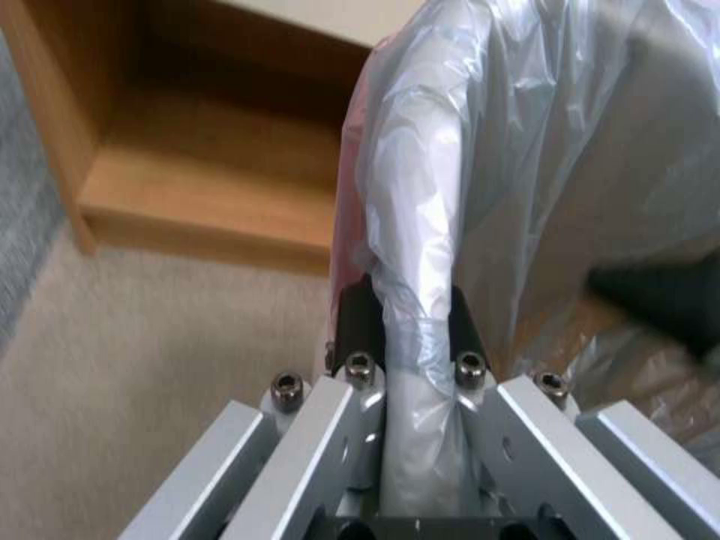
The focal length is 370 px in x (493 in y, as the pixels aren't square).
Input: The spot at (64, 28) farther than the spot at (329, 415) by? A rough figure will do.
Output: About 0.27 meters
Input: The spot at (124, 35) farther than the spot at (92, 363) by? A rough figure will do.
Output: About 0.09 meters
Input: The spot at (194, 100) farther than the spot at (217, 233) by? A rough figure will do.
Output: About 0.09 meters
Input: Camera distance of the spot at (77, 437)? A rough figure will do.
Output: About 0.36 meters
